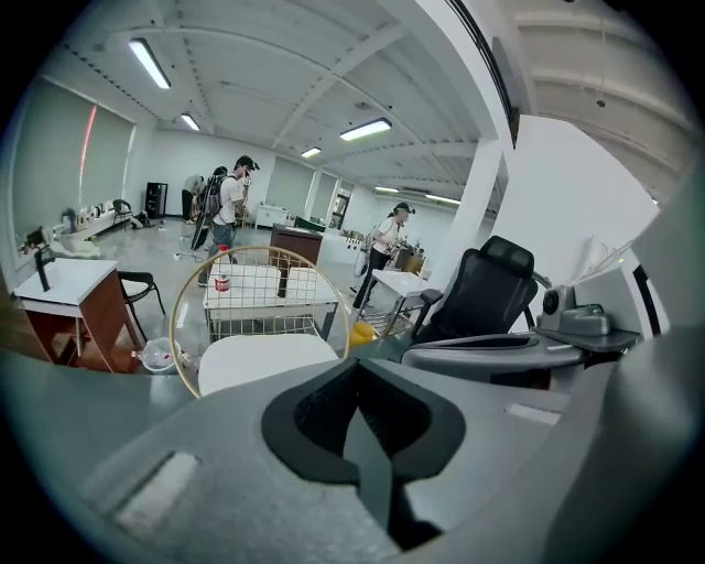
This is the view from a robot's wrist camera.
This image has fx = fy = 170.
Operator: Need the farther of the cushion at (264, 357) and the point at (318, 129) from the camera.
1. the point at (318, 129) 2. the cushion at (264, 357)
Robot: 1.
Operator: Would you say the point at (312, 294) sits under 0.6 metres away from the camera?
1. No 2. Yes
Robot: 1.
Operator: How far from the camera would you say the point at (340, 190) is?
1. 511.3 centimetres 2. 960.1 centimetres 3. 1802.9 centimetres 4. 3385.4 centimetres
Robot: 1.
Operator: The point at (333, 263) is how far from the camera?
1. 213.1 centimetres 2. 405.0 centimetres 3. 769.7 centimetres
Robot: 2.
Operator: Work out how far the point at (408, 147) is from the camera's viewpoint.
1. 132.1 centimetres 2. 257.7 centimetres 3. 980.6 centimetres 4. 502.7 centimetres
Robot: 2.
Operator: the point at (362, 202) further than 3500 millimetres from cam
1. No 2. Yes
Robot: 2.
